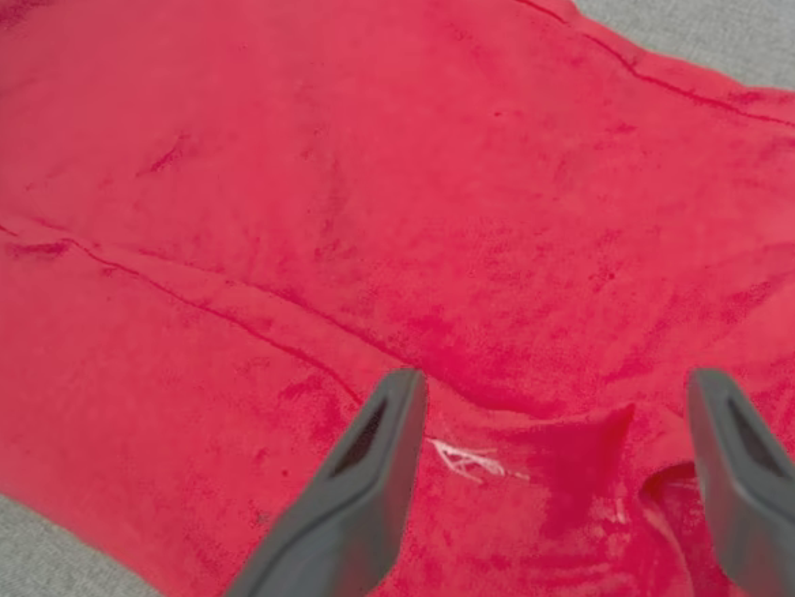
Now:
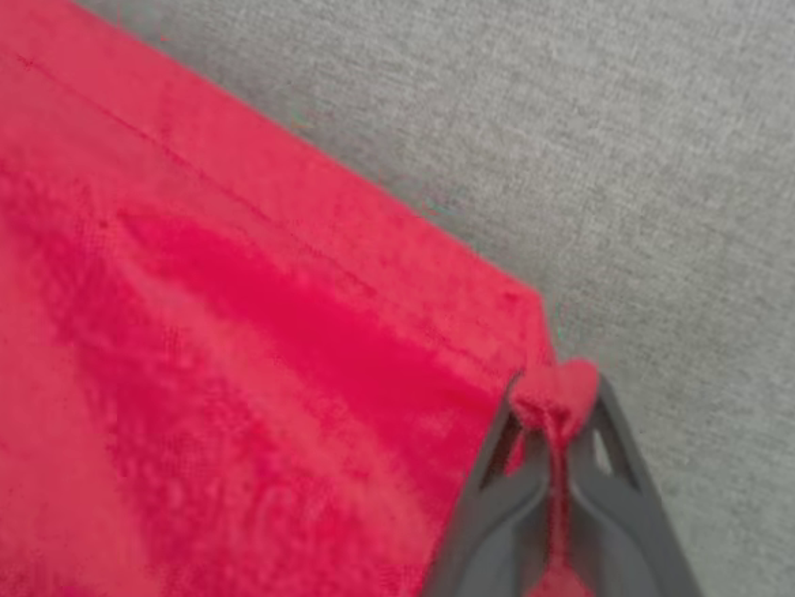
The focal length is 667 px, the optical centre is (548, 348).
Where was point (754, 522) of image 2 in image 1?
out of view
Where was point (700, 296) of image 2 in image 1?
out of view
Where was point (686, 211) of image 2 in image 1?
out of view
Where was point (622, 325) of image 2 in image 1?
out of view
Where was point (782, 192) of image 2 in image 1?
out of view
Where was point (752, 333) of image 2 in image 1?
out of view
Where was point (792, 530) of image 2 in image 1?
out of view
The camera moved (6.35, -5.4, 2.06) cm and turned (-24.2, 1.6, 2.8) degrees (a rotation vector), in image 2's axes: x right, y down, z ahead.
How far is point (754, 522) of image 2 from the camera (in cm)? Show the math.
In image 1: out of view, so can't triangulate
Depth ≈ 15.6 cm
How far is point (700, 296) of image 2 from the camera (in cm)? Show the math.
In image 1: out of view, so can't triangulate
Depth ≈ 15.6 cm
